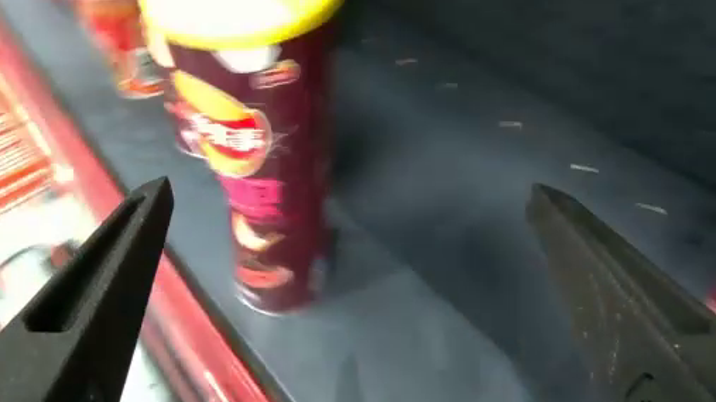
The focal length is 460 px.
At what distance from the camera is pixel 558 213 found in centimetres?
10.9

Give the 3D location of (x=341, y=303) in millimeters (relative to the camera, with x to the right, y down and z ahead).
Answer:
(-12, 71, 318)

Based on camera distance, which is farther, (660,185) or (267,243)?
(660,185)

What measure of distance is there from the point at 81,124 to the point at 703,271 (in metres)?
0.525

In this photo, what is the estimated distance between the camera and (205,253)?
33.4cm

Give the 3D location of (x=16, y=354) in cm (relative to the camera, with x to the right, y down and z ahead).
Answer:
(-5.1, 2.3, 6.4)

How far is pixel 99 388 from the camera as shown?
0.247 feet

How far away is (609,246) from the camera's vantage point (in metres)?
0.097

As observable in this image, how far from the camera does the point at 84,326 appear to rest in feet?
0.231

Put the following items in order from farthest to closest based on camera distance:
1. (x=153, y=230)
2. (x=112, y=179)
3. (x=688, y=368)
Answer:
(x=112, y=179), (x=153, y=230), (x=688, y=368)

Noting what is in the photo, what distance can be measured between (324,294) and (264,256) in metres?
0.078

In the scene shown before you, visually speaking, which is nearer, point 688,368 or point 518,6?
point 688,368

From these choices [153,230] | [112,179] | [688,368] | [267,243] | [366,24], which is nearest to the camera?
[688,368]

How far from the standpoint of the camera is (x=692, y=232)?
36.6 cm

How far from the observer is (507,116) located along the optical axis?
442 mm

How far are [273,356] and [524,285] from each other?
0.183m

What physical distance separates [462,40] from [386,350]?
0.308 meters

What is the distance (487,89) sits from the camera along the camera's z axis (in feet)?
1.513

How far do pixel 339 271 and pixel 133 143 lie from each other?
0.223 metres

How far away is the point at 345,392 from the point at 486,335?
10.2cm

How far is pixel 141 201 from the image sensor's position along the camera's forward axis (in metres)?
0.102

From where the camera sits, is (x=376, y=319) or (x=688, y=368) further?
(x=376, y=319)

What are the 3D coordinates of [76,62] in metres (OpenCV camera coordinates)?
(-0.300, -0.148, 0.470)
